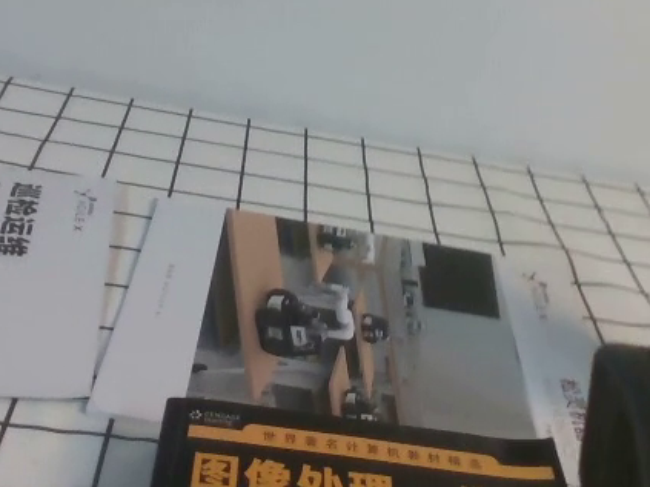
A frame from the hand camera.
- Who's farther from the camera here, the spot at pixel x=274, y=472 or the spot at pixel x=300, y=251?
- the spot at pixel x=300, y=251
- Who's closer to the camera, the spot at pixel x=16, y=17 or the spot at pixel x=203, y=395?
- the spot at pixel x=203, y=395
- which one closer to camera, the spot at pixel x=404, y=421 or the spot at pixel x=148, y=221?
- the spot at pixel x=404, y=421
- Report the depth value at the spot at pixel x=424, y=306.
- 60.8 centimeters
